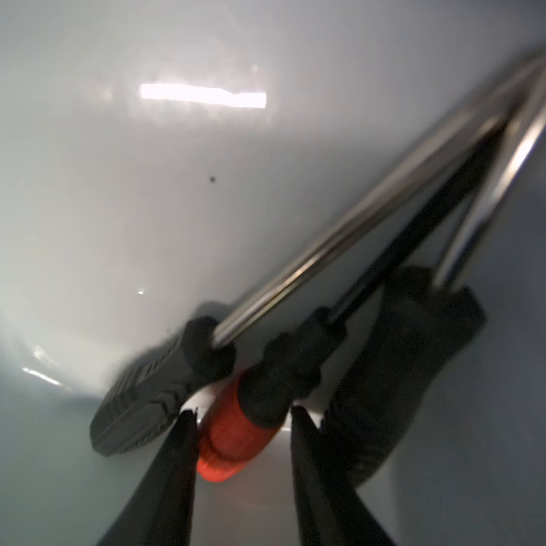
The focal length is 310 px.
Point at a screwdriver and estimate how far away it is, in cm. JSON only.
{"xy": [133, 419], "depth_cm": 9.3}
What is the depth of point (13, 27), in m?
0.054
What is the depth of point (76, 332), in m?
0.097
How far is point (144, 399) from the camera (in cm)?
8.9
